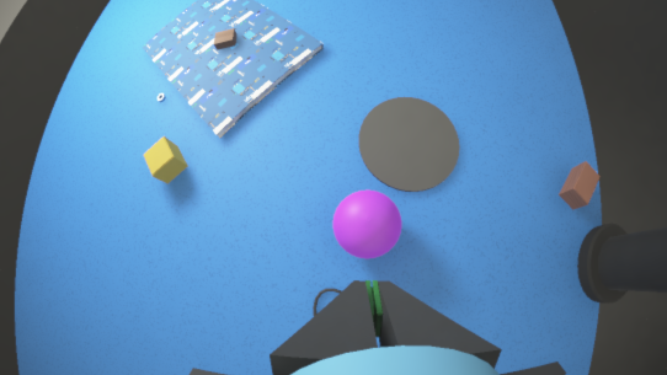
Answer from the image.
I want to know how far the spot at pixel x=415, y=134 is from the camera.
28.9 centimeters
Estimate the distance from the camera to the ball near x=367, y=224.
21.8 centimeters
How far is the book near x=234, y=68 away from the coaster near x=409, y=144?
21.6 centimeters
